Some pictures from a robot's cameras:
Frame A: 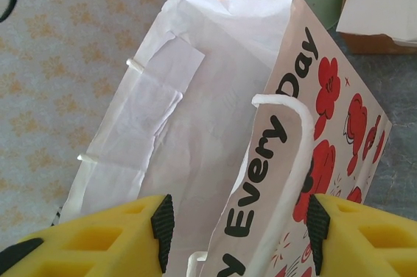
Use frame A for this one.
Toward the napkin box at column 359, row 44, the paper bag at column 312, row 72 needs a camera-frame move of 11.4 cm right, 5.7 cm up and 20.8 cm forward.
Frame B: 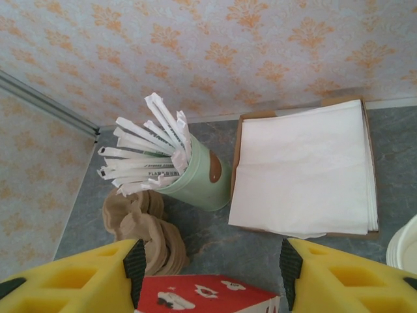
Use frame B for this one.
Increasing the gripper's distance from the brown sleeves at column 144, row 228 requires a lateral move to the right.
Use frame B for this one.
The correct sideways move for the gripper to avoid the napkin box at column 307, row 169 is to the left.
